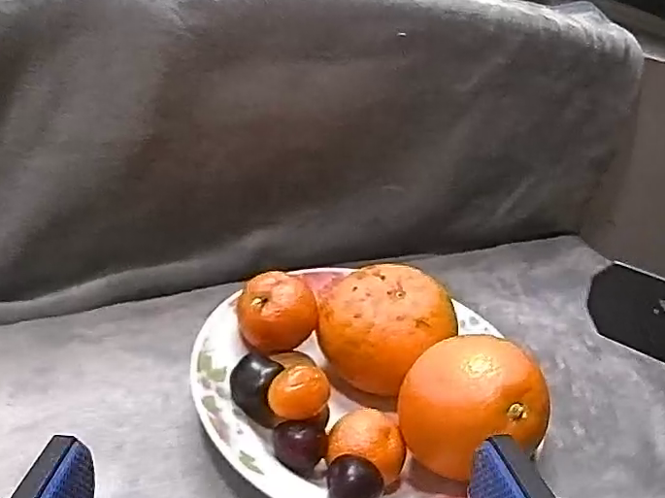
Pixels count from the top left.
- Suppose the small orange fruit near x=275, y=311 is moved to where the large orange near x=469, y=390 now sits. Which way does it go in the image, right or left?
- right
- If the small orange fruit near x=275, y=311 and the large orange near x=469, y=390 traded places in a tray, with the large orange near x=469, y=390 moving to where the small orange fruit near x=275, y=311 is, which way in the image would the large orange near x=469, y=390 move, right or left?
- left
